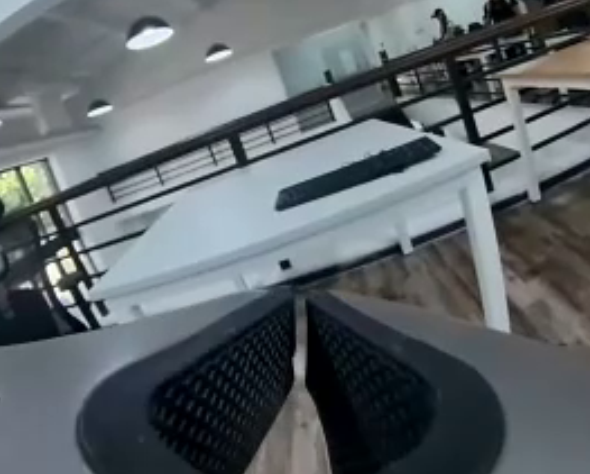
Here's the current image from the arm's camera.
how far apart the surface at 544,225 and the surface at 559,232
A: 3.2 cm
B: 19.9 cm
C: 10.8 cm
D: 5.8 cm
C
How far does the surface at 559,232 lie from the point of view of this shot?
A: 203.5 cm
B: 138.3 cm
B
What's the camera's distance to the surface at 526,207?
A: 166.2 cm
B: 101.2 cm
A
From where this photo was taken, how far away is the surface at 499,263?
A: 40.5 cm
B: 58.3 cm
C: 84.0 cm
C
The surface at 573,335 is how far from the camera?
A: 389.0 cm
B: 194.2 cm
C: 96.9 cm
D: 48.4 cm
C
